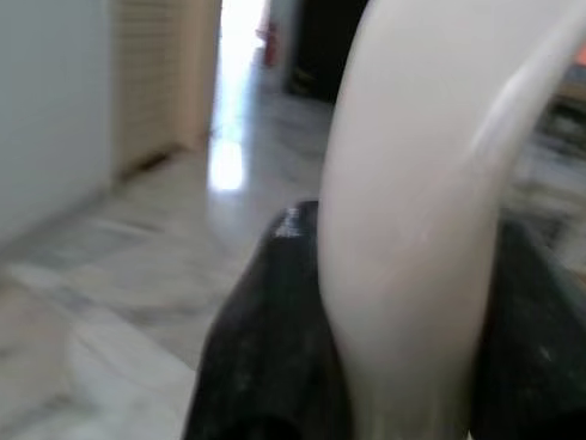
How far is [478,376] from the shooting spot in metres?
0.060

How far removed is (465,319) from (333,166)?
25 mm

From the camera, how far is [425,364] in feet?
0.193

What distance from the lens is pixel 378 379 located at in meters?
0.060

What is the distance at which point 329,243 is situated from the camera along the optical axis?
0.061 m

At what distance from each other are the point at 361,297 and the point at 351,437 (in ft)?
0.066

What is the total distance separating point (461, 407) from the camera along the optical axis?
0.205ft

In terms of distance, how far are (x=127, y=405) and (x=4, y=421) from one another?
0.213 meters

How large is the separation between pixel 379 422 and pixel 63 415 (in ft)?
3.459

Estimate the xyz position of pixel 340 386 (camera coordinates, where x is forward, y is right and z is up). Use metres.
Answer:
(0.059, 0.006, -0.021)

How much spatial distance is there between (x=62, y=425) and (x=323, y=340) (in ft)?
3.427

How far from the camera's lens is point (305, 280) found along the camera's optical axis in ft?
0.209

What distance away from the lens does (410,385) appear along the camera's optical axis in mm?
60

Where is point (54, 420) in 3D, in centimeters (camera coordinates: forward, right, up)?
(93.9, -45.1, -38.0)

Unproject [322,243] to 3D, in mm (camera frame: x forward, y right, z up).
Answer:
(63, 4, -3)

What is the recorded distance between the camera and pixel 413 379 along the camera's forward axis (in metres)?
0.060

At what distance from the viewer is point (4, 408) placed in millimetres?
948
